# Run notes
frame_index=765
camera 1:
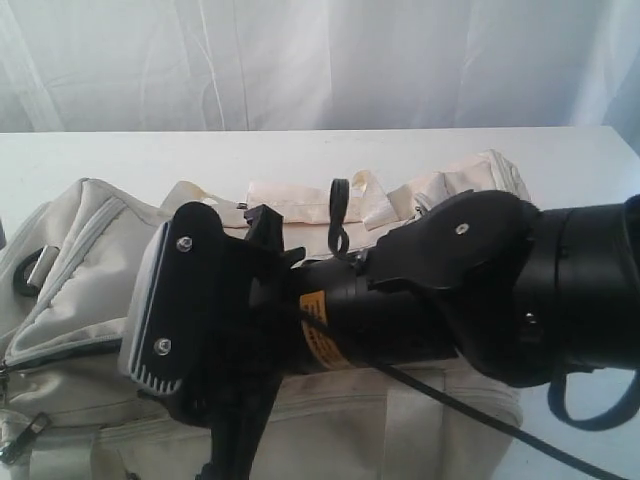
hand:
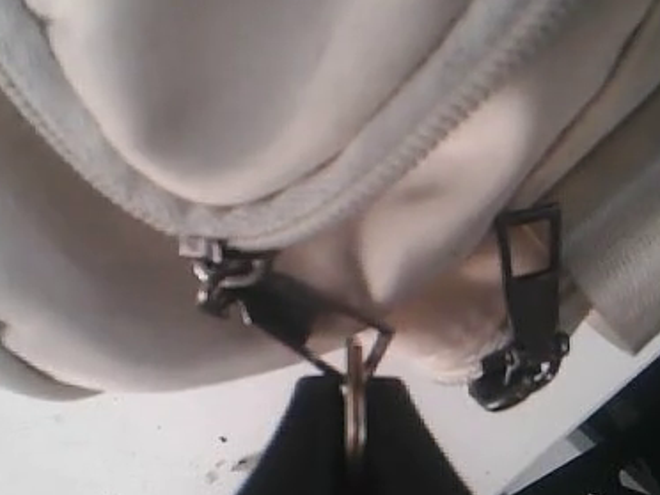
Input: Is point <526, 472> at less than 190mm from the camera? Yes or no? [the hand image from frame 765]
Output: No
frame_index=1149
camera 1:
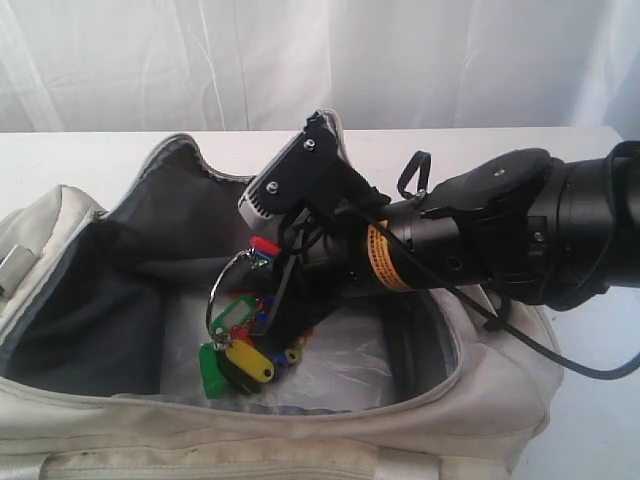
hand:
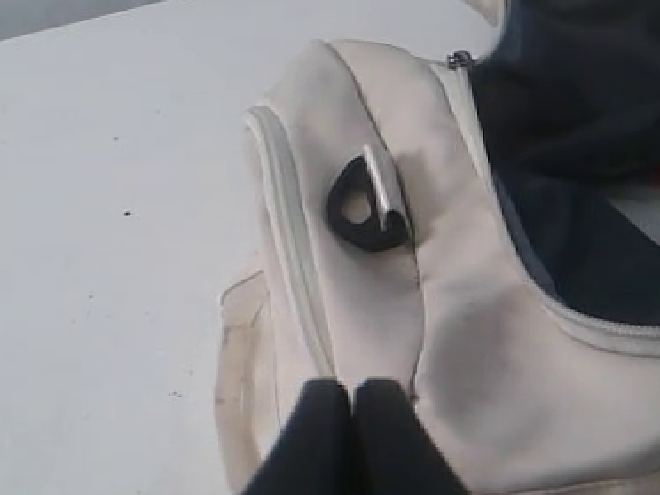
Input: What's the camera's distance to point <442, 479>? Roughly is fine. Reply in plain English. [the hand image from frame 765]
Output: It's 90mm away.
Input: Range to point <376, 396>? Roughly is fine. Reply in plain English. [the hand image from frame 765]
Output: I'd estimate 109mm.
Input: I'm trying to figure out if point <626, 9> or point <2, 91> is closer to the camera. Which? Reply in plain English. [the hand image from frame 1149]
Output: Point <626, 9> is closer.
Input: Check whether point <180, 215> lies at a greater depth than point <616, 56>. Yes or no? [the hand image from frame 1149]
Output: Yes
